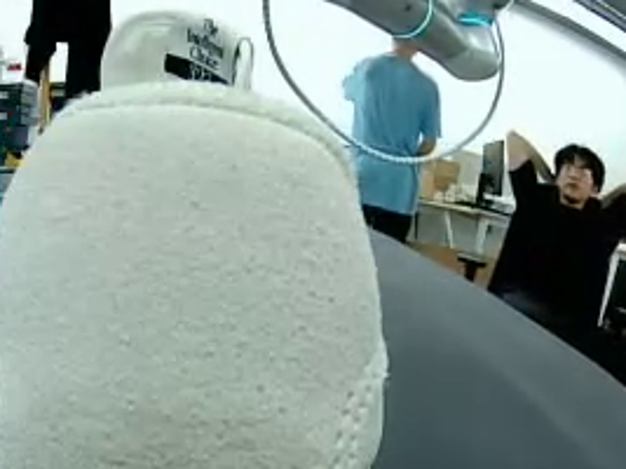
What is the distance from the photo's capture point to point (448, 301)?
49.6cm

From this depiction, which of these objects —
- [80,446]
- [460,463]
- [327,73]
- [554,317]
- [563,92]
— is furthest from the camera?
[563,92]

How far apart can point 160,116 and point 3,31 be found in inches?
145.48

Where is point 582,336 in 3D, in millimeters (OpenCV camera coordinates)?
(834, 248, 1322)

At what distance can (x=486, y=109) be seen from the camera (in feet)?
11.681

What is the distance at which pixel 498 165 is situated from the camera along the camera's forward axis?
10.506 ft

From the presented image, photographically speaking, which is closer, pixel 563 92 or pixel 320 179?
pixel 320 179

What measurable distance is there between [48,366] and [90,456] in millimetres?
12

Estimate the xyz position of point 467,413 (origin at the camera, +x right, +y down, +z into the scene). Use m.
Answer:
(0.090, 0.092, 0.254)

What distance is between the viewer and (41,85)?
1946 millimetres

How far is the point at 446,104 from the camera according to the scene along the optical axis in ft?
11.477

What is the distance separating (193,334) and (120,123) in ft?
0.091

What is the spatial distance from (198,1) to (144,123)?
3.445 metres

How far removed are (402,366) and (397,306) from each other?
0.144 metres

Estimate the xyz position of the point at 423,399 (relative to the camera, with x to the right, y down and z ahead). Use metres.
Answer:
(0.065, 0.088, 0.263)

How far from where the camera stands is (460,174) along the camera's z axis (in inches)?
134.77

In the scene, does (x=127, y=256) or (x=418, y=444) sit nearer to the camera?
(x=127, y=256)

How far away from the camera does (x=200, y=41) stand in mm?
153

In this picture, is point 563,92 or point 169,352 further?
point 563,92

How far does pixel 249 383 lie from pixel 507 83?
159.04 inches

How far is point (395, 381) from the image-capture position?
28.1cm

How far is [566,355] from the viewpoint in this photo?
0.392 metres

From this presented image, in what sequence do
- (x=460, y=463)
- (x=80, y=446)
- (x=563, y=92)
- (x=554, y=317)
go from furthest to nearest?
(x=563, y=92)
(x=554, y=317)
(x=460, y=463)
(x=80, y=446)
